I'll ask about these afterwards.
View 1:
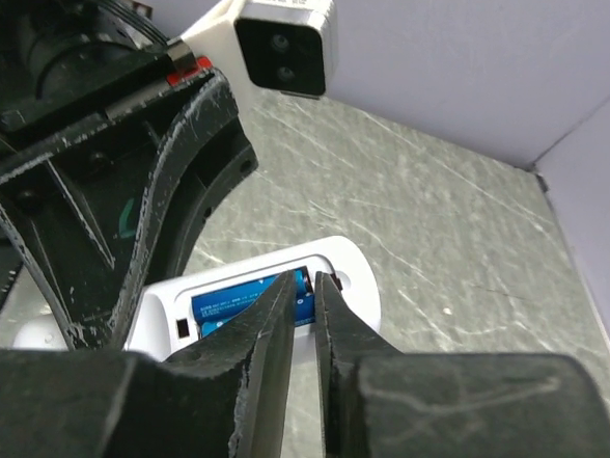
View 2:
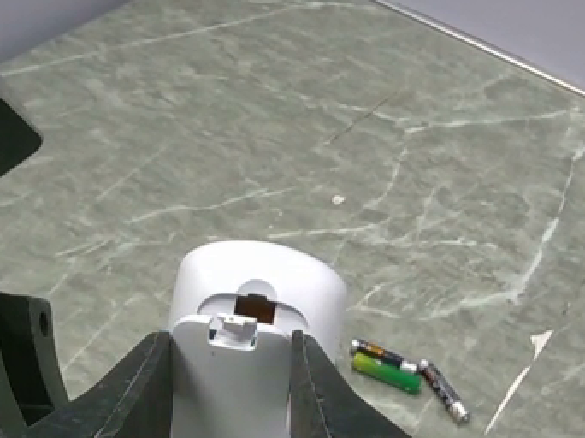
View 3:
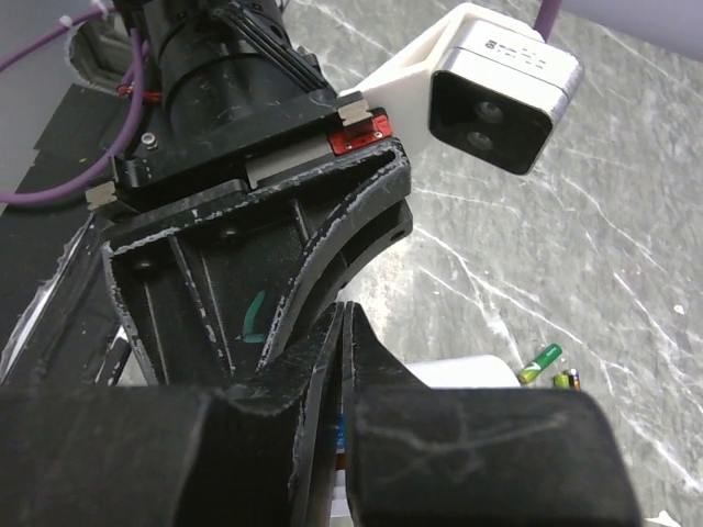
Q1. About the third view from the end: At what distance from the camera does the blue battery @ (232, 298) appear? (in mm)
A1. 154 millimetres

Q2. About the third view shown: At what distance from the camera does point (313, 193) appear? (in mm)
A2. 136 millimetres

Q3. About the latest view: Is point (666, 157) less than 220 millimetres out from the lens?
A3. No

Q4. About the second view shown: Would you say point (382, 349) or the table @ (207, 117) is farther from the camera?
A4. The table @ (207, 117)

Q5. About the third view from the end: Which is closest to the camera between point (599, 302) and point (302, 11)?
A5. Point (302, 11)

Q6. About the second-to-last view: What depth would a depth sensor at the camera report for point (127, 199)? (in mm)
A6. 503 millimetres

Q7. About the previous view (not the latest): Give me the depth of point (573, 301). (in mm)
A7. 478 millimetres

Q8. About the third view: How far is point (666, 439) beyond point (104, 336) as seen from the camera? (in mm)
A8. 53 millimetres

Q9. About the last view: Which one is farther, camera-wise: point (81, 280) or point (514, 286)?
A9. Point (514, 286)

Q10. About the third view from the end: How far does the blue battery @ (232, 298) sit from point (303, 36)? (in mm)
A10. 115 millimetres

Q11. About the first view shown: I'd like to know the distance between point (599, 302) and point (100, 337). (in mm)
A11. 709 millimetres

